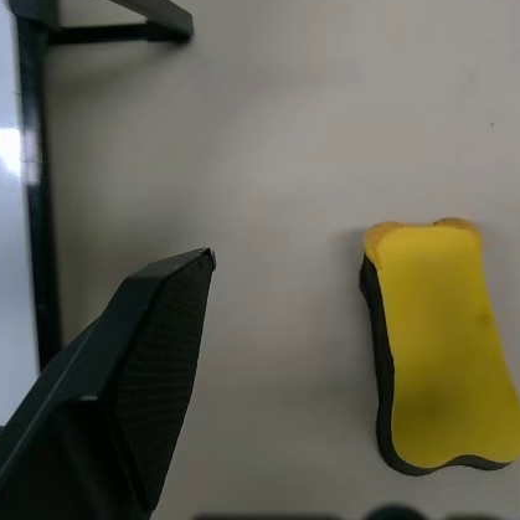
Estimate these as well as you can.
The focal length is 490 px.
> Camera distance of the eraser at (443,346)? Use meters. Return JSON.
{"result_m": 0.147}
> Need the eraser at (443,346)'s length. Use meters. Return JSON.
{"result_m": 0.072}
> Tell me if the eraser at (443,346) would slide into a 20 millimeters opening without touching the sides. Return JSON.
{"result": false}
